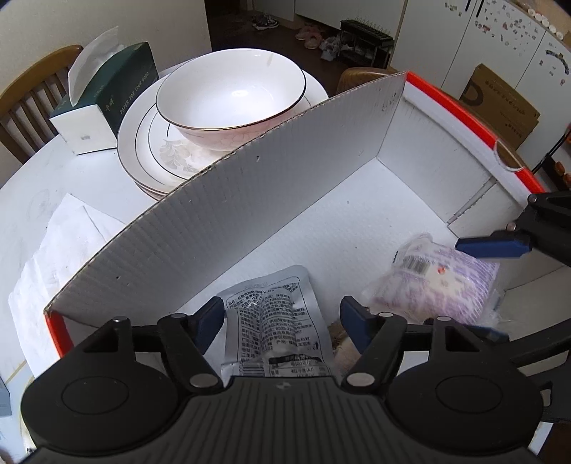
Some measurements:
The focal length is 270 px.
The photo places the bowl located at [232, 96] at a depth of 21 cm.
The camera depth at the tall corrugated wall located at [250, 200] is 16 cm.
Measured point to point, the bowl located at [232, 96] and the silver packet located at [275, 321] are 18 cm apart.
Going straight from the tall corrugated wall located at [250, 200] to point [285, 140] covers 4 cm.
